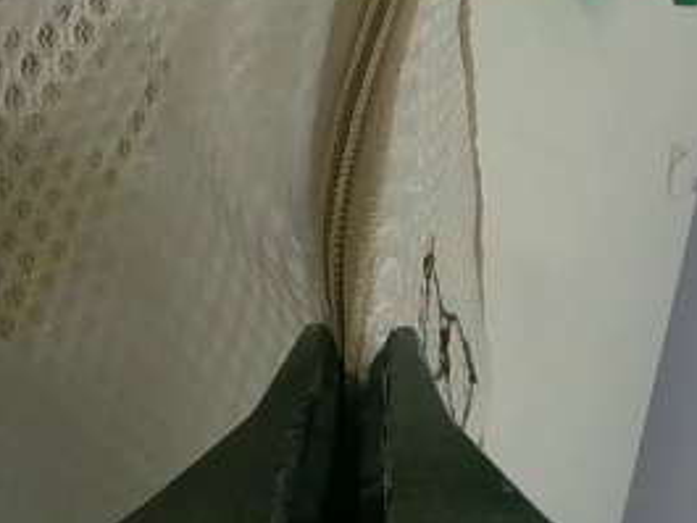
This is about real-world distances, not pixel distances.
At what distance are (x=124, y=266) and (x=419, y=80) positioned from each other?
0.052 meters

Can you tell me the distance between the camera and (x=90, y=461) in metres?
0.160

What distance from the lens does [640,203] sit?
2.230 ft

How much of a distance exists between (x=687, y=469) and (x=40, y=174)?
74.3cm

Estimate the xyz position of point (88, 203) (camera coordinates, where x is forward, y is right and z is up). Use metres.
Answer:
(0.159, -0.039, 0.009)

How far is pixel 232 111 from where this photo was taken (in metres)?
0.150

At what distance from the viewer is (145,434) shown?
0.158 meters

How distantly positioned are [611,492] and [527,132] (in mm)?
338

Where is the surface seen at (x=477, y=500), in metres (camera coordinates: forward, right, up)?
(0.089, 0.011, -0.020)

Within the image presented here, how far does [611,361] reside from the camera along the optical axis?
2.210ft

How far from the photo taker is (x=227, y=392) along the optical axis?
15.3 cm

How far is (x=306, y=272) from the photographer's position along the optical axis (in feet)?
0.460

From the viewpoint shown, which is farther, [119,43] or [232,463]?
[119,43]

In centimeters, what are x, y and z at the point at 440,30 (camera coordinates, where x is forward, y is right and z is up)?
(16.0, 1.5, 3.7)

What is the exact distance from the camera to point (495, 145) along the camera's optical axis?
0.465 metres

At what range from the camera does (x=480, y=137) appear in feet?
1.478

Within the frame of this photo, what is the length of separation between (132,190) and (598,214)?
1.586 feet
